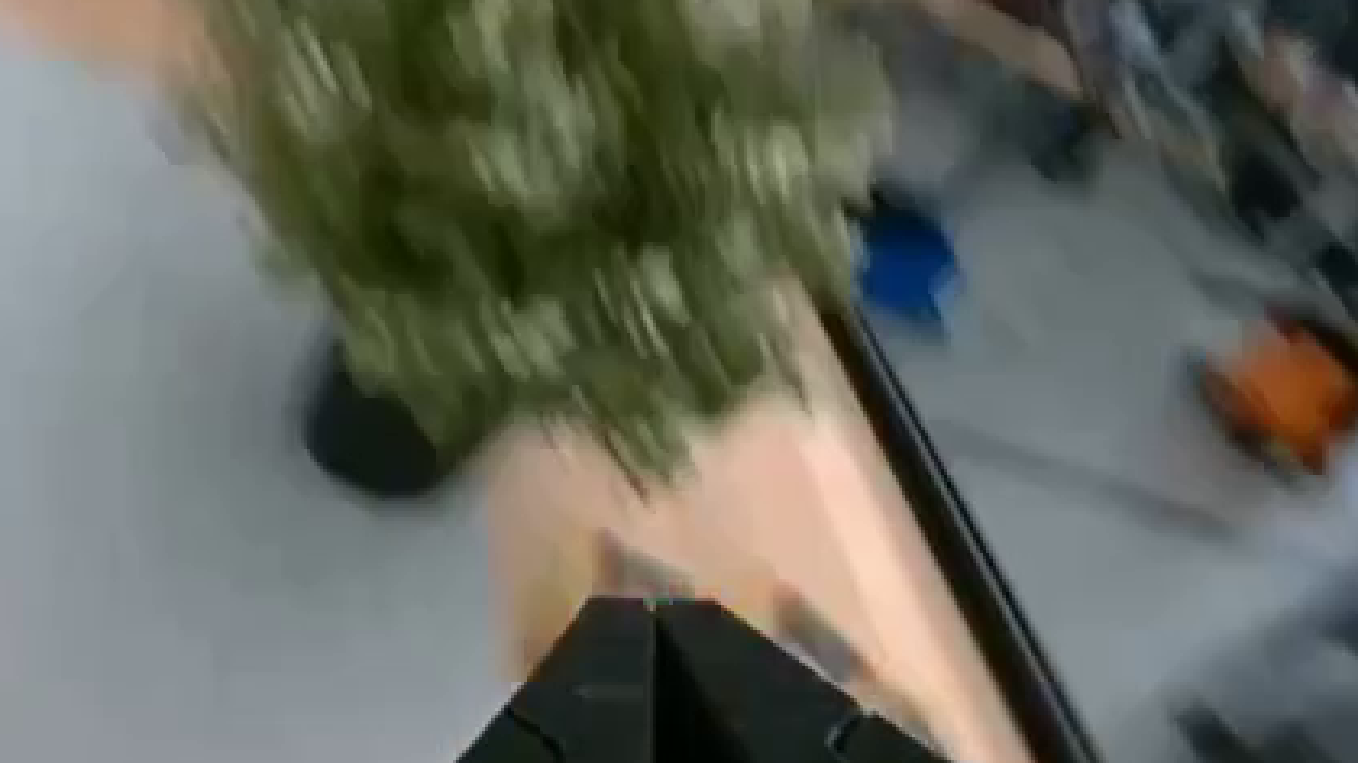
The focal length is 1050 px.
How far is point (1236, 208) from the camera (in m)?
3.990
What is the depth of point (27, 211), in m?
0.367
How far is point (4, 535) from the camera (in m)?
0.281
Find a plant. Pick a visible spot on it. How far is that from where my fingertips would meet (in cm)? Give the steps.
Where the fingertips would meet: pixel (651, 618), depth ≈ 10.9 cm
Plant: pixel (551, 118), depth ≈ 21.7 cm
Ahead = object depth - fingertip depth = 21.7 - 10.9 = 10.8 cm
Right of the fingertips ≈ -1.0 cm
Down from the fingertips ≈ -8.5 cm
Total distance = sqrt(ahead^2 + right^2 + down^2) = sqrt(10.8^2 + (-1.0)^2 + (-8.5)^2) = 13.8 cm
